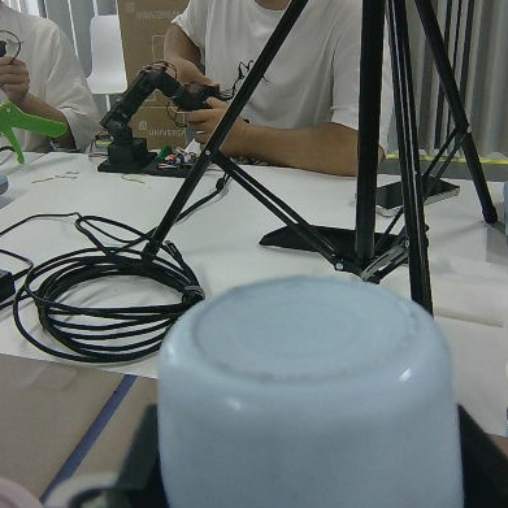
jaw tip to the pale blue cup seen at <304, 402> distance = 7 centimeters
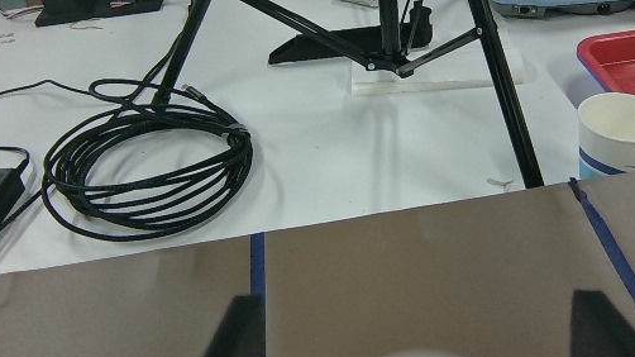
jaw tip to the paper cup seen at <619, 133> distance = 39 centimeters
